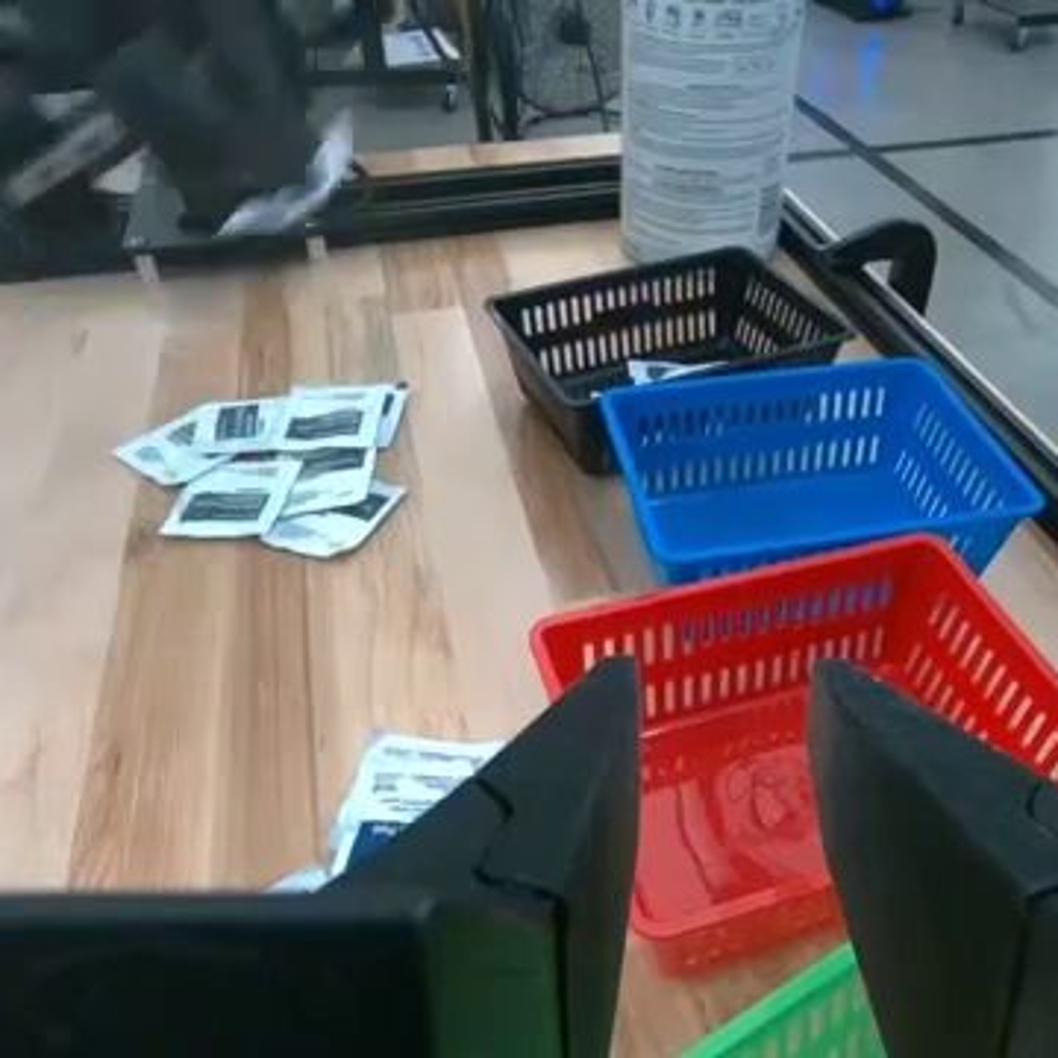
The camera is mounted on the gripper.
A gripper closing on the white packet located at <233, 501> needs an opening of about 50 millimeters.
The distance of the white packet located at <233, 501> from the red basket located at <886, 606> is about 294 millimeters.
